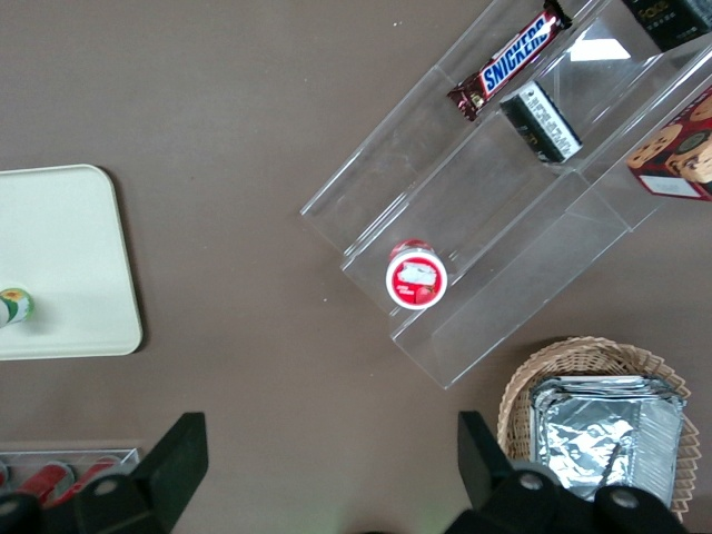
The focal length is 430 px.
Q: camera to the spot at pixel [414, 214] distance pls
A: The distance between the camera and the spot at pixel [414, 214] comes out to 21.2 inches.
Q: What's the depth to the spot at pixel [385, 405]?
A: The photo places the spot at pixel [385, 405] at a depth of 23.8 inches.
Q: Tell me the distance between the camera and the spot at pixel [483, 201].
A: Relative to the camera, the spot at pixel [483, 201] sits at a depth of 20.7 inches.
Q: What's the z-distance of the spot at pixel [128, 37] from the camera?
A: The spot at pixel [128, 37] is at a depth of 20.5 inches.
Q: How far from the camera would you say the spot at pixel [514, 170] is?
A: From where the picture was taken, the spot at pixel [514, 170] is about 20.2 inches away.
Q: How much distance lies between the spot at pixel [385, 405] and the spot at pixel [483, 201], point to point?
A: A straight line from the spot at pixel [385, 405] to the spot at pixel [483, 201] would be 12.2 inches long.
